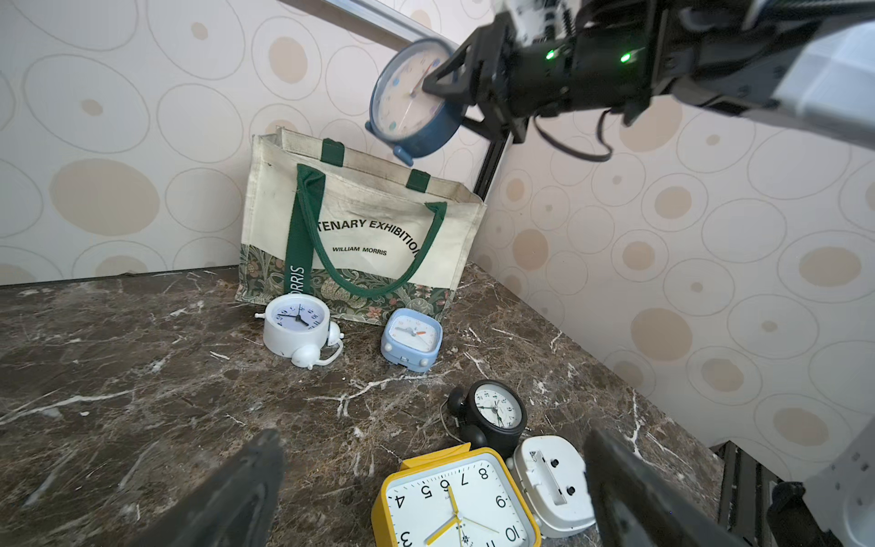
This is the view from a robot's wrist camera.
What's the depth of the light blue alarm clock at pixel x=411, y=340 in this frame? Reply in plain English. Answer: In camera coordinates, the light blue alarm clock at pixel x=411, y=340 has a depth of 481 millimetres.
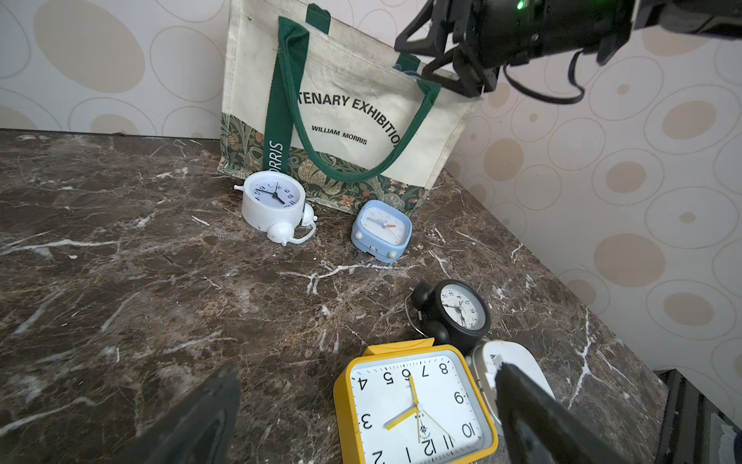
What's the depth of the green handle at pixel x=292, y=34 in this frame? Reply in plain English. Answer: In camera coordinates, the green handle at pixel x=292, y=34 has a depth of 287 millimetres.
